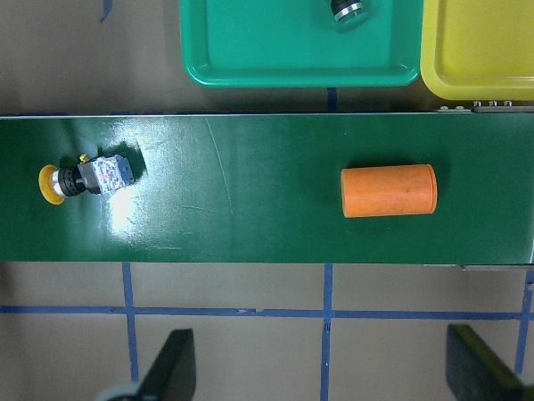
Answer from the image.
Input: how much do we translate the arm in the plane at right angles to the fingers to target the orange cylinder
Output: 3.2in to the right and 1.2in up, roughly.
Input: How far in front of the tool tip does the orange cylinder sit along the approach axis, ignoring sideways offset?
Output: Looks like 8.7in.
